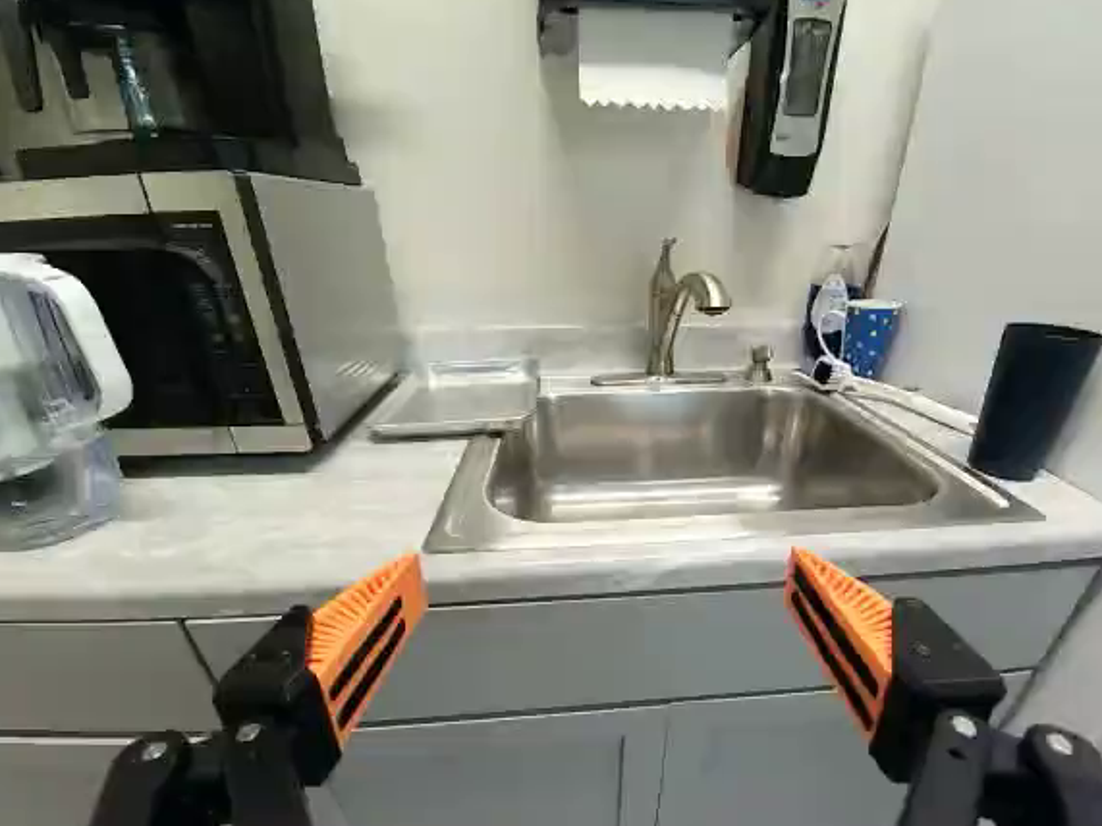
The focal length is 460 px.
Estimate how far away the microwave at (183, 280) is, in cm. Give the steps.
Actual span ≈ 29.9 cm
Edge pixels: (180, 172), (190, 453)
Span in pixels = √((190 - 180)² + (453 - 172)²) = 281 px
Distance from the camera = focal length · actual span / span in pixels = 460 · 29.9 / 281 = 48.9 cm
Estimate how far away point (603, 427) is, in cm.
85.1
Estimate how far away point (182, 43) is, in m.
0.496
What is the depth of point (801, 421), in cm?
83.3
